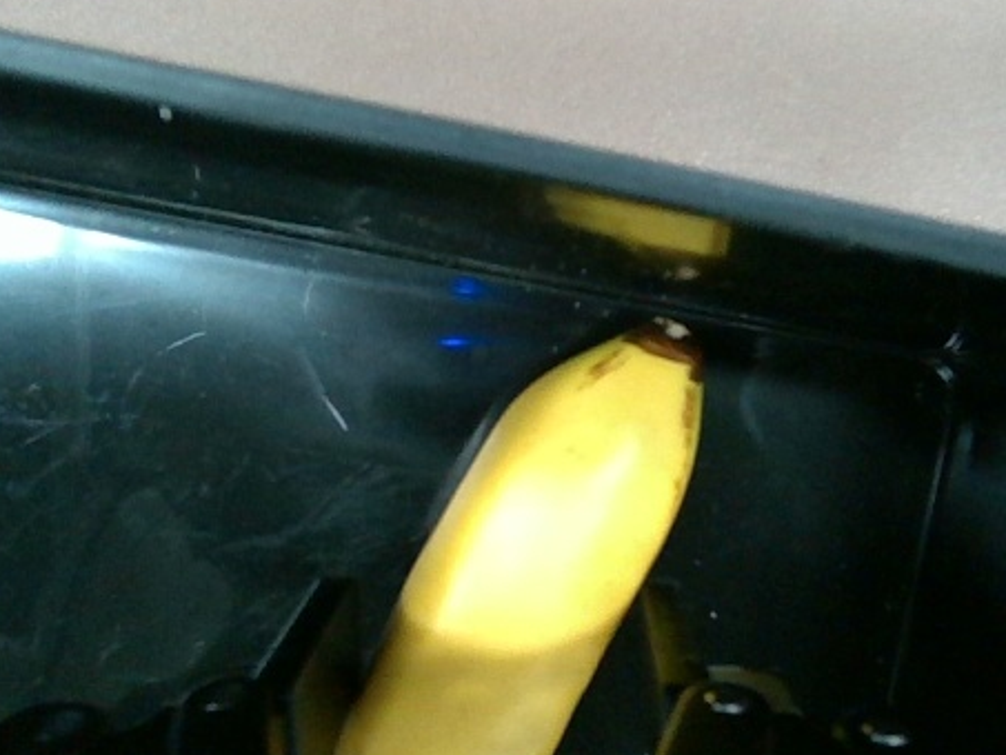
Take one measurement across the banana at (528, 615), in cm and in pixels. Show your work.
Real span ≈ 3.6 cm
Edge pixels: (417, 560), (602, 652)
Apparent span = √((602 - 417)² + (652 - 560)²) = 207 px
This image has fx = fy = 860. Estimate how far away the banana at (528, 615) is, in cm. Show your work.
Distance from the camera = focal length · real span / apparent span = 860 · 3.6 / 207 = 15.0 cm
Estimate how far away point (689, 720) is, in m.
0.113
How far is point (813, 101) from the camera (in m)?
0.174
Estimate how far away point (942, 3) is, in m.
0.175
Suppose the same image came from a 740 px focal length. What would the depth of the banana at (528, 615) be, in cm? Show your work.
Distance from the camera = focal length · real span / apparent span = 740 · 3.6 / 207 = 12.9 cm
